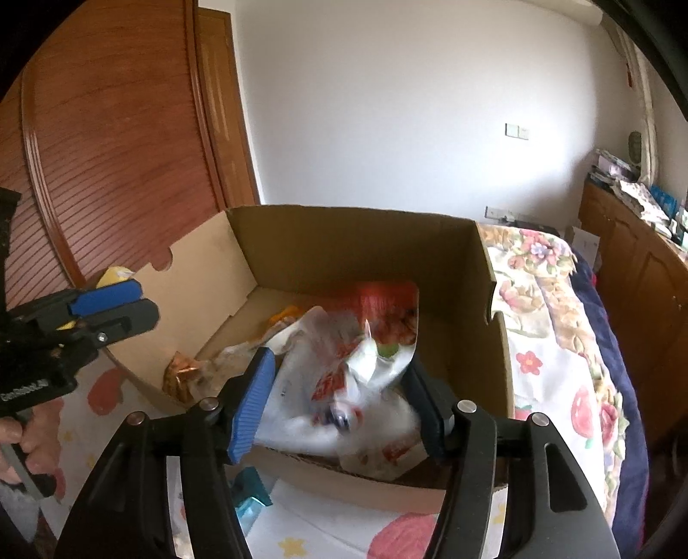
1. Could you check if pixel (247, 284) is closer to the camera than 150 millimetres? Format: JSON
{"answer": false}
2. how far behind the crumpled red-and-white foil snack pouch at pixel (361, 357), depth-wise, is pixel (339, 196)? (Unit: millimeters) Format: JSON
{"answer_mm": 1840}
3. Based on this photo, what's the distance between pixel (367, 508) and the crumpled red-and-white foil snack pouch at pixel (361, 357)? (Unit: millimeters) Format: JSON
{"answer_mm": 141}
